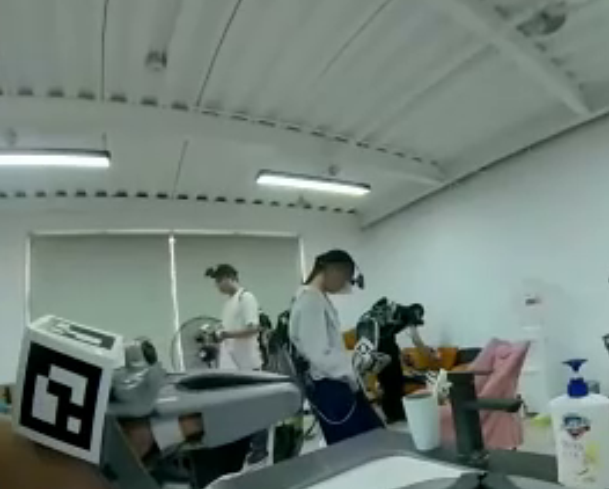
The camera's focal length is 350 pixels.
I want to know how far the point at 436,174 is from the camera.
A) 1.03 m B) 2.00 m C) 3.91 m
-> C) 3.91 m
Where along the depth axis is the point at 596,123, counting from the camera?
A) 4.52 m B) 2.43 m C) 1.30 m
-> B) 2.43 m
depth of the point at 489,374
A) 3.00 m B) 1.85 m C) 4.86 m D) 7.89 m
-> B) 1.85 m
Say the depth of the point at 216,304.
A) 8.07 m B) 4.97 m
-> B) 4.97 m
